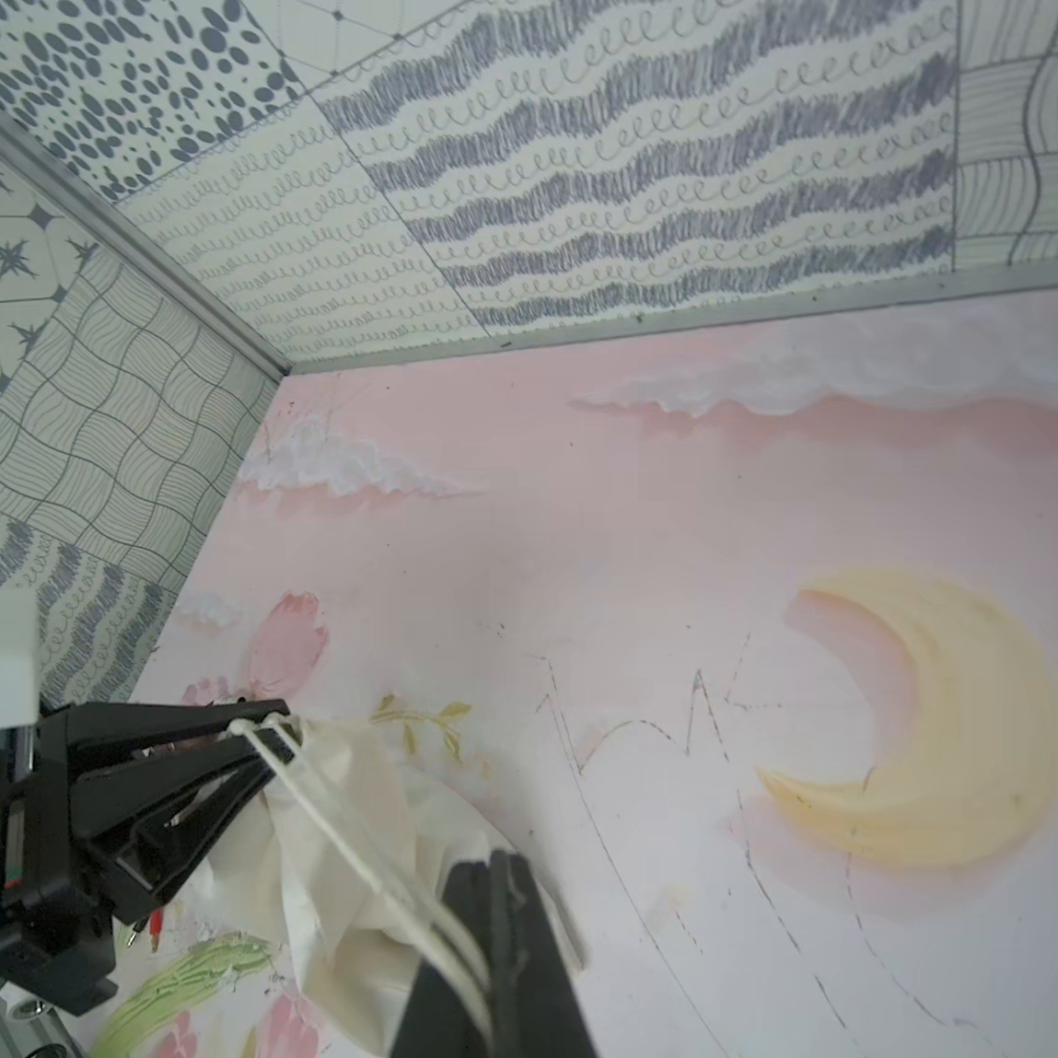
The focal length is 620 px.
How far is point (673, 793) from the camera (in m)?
0.379
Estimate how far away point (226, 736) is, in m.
0.253
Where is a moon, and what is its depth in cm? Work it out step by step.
Position in the image: (942, 808)
Endpoints: (886, 865), (958, 586)
Apparent size = √((958 - 886)² + (865 - 586)²) = 288 px
True size ≈ 14.5 cm
Depth = focal length × true size / apparent size = 620 × 14.5 / 288 = 31.2 cm
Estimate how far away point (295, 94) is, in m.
0.497
